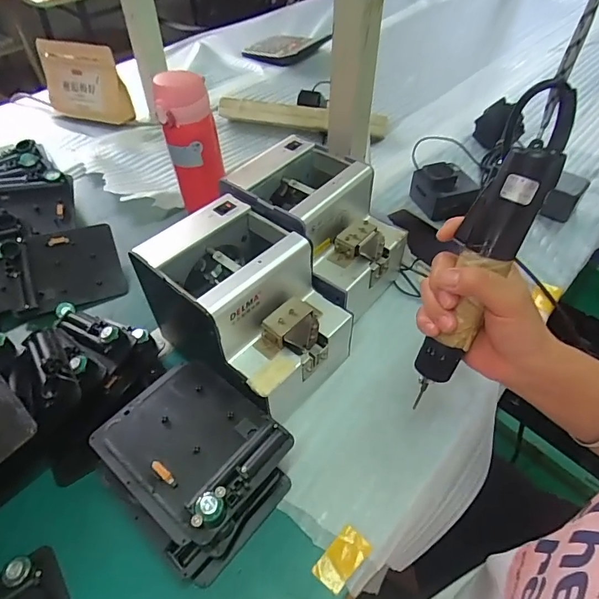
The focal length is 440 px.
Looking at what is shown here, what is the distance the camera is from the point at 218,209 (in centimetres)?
44.8

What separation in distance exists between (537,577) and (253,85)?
100.7 centimetres

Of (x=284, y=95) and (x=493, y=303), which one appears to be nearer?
(x=493, y=303)

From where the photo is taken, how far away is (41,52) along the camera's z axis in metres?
0.854

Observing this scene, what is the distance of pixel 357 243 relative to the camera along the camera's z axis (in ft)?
1.557

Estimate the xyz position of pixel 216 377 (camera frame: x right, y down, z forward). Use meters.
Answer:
(-0.080, 0.076, 0.424)

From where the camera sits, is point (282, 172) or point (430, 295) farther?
point (282, 172)

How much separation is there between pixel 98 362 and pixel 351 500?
287mm

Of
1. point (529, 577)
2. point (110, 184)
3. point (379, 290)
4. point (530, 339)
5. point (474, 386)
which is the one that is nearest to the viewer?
point (529, 577)

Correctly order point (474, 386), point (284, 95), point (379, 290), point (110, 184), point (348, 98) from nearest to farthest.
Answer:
1. point (474, 386)
2. point (379, 290)
3. point (348, 98)
4. point (110, 184)
5. point (284, 95)

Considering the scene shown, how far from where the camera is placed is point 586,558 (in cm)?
24.0

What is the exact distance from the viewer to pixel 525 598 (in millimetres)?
274

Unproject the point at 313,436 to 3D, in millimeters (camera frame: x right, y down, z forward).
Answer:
(13, 136, 436)

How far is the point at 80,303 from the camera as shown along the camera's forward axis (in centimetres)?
56.5

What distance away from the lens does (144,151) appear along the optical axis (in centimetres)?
80.7

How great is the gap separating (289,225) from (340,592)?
1.055ft

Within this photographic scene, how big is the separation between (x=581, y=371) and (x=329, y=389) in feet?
0.754

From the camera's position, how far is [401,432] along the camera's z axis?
441 mm

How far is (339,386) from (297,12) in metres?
1.201

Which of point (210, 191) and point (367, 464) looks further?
point (210, 191)

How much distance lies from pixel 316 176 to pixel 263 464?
1.136 ft

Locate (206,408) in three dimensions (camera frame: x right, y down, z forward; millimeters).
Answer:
(-85, 101, 404)

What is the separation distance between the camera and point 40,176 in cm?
63.7
